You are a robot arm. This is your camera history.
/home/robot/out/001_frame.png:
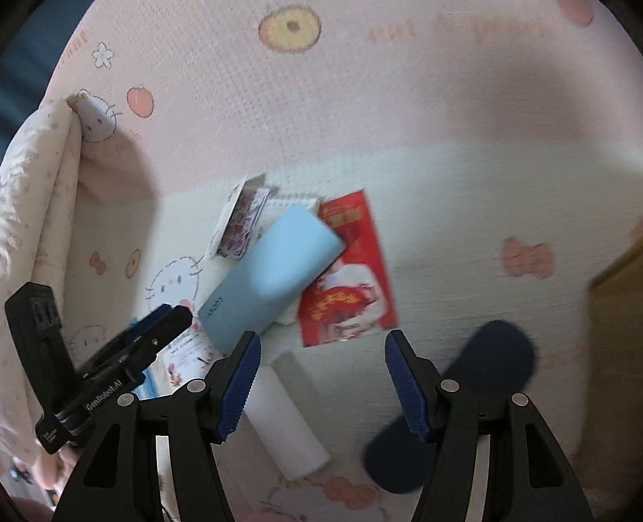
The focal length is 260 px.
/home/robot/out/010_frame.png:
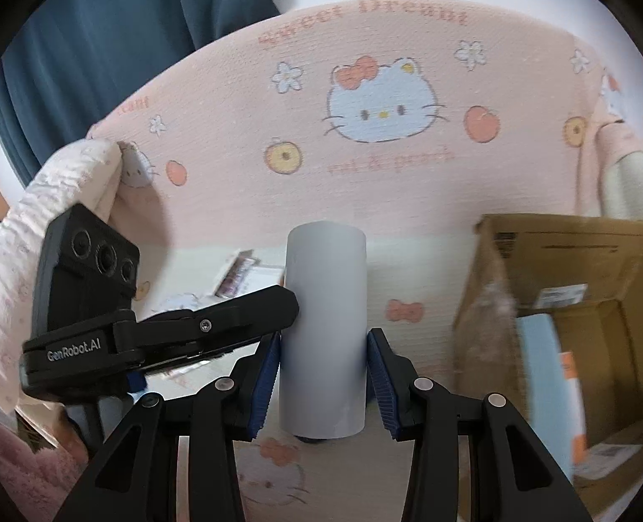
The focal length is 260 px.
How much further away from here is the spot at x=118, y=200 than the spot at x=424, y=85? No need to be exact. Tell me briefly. Depth difference is 22 cm.
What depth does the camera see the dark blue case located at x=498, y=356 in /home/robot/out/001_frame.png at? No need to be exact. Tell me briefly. Approximately 13 cm.
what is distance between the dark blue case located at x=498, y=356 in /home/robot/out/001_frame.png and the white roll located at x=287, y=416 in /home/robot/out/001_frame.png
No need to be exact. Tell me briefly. ~16 cm
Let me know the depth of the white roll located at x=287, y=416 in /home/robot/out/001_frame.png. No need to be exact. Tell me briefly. That's 17 cm.
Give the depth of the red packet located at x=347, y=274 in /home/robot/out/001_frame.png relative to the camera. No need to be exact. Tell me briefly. About 22 cm from the camera.
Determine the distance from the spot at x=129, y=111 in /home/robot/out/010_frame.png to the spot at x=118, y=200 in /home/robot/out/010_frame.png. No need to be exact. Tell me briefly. Just about 26 cm.
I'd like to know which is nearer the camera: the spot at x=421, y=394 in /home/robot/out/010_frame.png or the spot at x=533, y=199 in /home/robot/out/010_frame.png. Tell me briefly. That's the spot at x=421, y=394 in /home/robot/out/010_frame.png.
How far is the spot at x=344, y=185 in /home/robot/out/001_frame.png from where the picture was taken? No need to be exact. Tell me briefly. 25 cm from the camera.
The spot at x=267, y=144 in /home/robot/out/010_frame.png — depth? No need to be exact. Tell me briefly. Depth: 40 cm.
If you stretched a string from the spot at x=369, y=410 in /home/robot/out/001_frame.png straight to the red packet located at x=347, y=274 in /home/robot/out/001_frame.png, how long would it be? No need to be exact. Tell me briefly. I get 12 cm.
